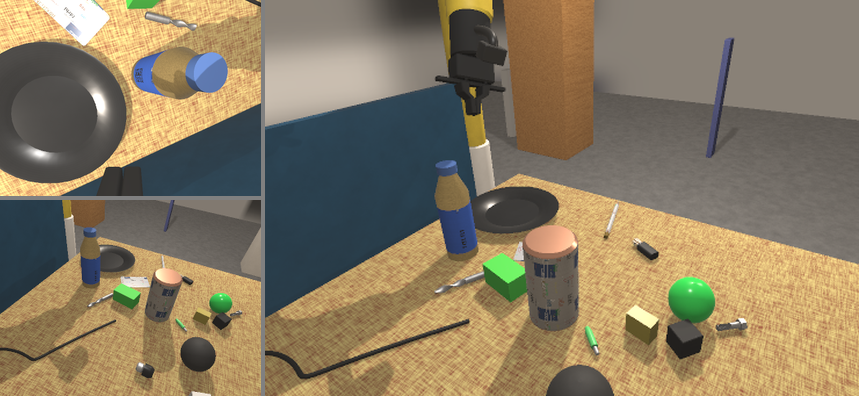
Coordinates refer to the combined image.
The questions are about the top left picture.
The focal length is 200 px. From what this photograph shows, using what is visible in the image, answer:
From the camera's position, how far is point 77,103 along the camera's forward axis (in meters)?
0.281

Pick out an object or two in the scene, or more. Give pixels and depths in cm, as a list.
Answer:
- bottle [179, 72]: 16.5 cm
- plate [46, 112]: 27.4 cm
- card [68, 3]: 27.1 cm

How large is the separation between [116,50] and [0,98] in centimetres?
15.6

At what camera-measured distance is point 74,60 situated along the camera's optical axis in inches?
10.51

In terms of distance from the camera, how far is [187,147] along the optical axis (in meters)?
0.639

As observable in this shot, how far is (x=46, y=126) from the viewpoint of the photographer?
0.903ft

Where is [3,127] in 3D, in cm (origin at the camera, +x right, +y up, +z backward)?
(-15.7, -3.8, -26.1)

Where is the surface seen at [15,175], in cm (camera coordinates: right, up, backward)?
(-14.7, -10.1, -26.3)

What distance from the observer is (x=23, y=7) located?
10.30 inches

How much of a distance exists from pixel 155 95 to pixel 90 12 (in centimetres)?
14.3

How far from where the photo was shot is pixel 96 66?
0.272 metres

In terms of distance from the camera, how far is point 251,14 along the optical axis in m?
0.331

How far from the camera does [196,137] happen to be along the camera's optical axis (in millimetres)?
683

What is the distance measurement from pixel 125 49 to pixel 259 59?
24.6 centimetres

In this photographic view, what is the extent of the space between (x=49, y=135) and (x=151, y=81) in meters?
0.163
